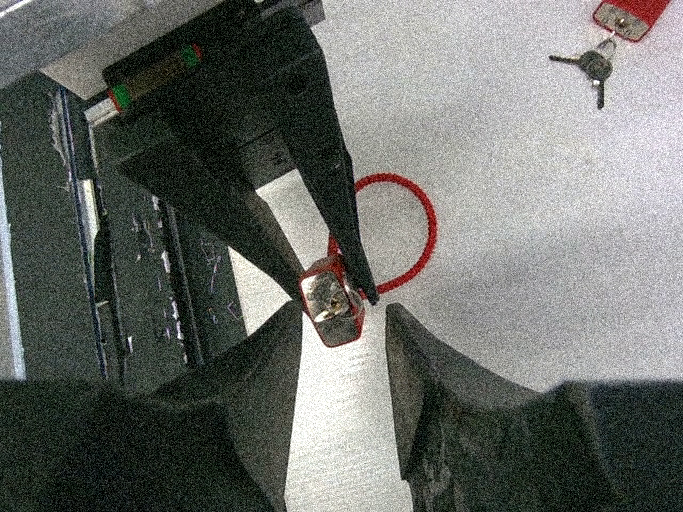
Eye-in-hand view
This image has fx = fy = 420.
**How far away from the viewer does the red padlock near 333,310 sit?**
Roughly 0.163 m.

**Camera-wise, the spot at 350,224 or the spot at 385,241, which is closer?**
The spot at 350,224 is closest.

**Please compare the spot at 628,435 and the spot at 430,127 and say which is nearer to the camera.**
The spot at 628,435, I think.

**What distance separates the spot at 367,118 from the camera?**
Its depth is about 0.282 m.

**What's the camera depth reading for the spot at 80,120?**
Around 0.317 m.

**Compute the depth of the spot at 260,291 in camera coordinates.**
Depth: 0.274 m.

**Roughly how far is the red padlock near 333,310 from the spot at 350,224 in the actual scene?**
0.035 m

